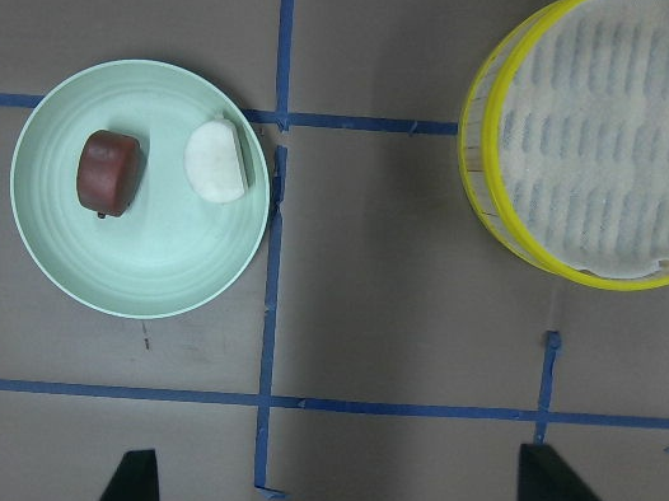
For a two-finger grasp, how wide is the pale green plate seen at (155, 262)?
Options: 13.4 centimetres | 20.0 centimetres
20.0 centimetres
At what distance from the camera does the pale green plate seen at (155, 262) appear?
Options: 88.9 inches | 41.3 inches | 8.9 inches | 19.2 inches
19.2 inches
